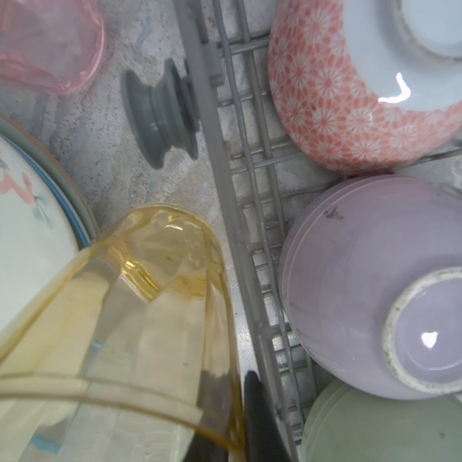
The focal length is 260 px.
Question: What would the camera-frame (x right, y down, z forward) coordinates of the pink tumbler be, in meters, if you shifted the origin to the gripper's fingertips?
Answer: (-0.081, -0.122, 0.007)

